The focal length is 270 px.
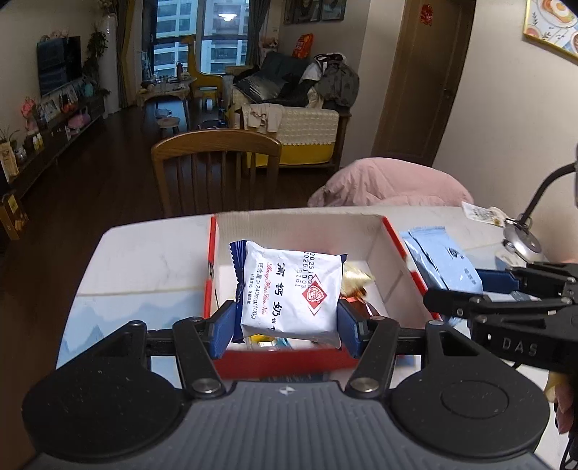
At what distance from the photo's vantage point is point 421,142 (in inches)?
91.13

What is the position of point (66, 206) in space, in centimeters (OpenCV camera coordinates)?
(-175.3, -27.2, 162.3)

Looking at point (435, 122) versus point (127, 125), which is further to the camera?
point (127, 125)

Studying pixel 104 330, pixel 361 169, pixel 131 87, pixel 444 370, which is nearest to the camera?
pixel 444 370

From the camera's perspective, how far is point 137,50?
3114mm

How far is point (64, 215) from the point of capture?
60.89 inches

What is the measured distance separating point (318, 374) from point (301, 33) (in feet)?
11.709

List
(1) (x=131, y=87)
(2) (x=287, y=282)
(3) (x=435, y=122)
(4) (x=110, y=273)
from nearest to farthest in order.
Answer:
(2) (x=287, y=282) < (4) (x=110, y=273) < (3) (x=435, y=122) < (1) (x=131, y=87)

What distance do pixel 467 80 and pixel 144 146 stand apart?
9.337ft

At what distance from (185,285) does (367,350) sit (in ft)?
1.264

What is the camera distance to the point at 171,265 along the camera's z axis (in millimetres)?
441

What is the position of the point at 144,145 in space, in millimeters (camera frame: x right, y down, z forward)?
(-1513, -1027, 2488)

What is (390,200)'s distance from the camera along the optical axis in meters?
0.783

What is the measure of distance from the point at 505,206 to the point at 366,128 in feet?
4.905

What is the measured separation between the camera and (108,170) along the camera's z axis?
2.064 metres

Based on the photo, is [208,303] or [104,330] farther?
[104,330]

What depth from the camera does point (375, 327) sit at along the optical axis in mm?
104

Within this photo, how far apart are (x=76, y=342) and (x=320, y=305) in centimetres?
39.0

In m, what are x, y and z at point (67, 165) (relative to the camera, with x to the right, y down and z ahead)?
(-2.333, -0.812, 2.105)

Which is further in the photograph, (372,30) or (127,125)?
(127,125)

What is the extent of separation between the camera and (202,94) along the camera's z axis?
148.49 inches

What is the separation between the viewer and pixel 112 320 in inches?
13.47

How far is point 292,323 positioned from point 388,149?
2485mm
